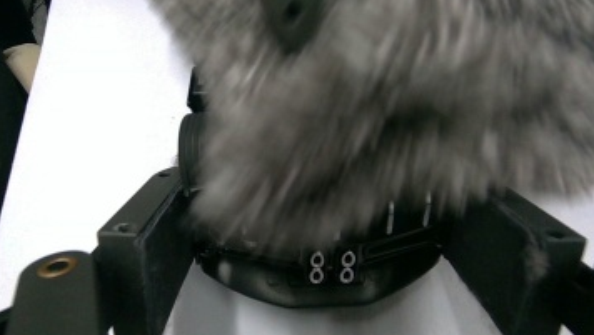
The estimated distance from the surface at column 513, row 289 to the surface at column 407, row 304 is 4.1 centimeters.
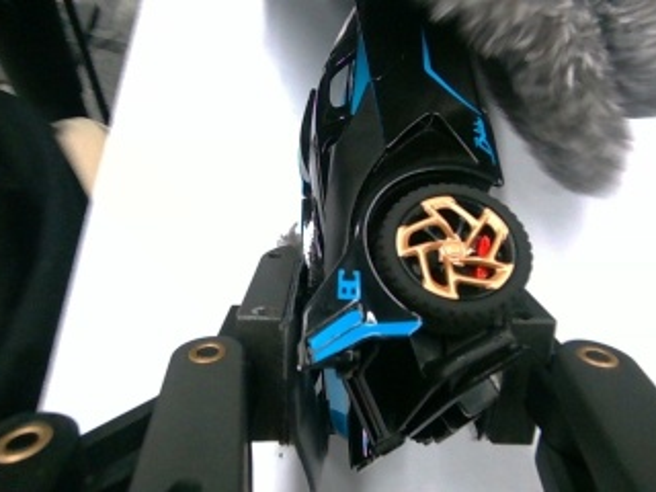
The estimated distance from the surface at column 210, row 42 to the surface at column 91, row 329 is 12.7 centimeters.
